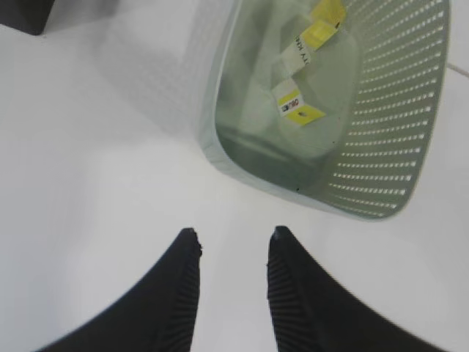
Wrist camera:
| forward distance from fingertips along the gripper's pointing direction to the basket at <344, 110> | 21.1 centimetres |
| the basket at <344, 110> left-right offset relative to the gripper | 10.5 centimetres right |
